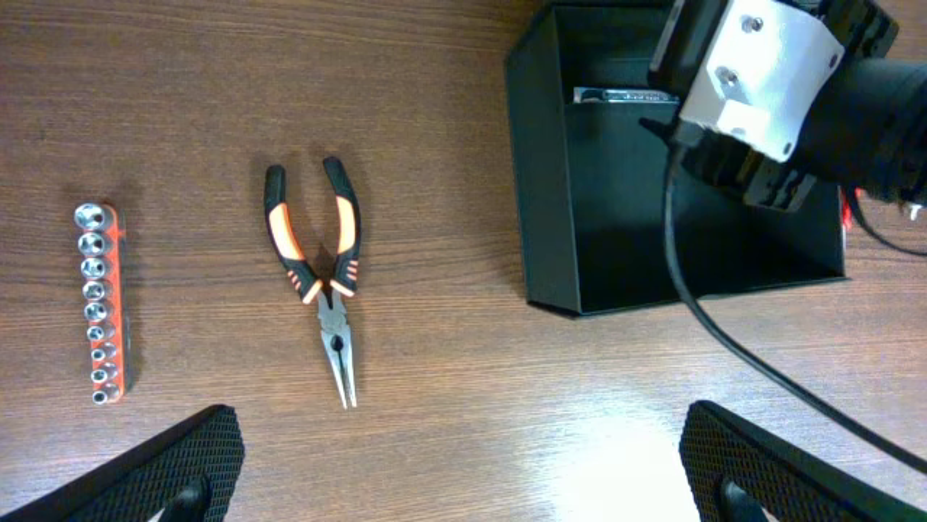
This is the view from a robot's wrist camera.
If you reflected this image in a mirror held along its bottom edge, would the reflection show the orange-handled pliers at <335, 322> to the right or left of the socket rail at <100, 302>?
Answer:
Right.
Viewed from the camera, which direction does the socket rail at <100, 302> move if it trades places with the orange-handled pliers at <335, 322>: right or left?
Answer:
Right.
